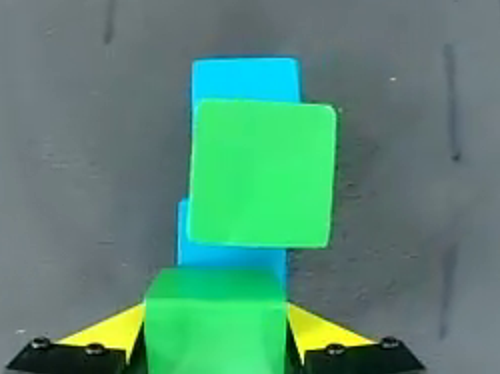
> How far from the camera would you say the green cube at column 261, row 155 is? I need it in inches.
about 3.4 in
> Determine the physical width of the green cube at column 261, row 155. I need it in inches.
about 1.1 in
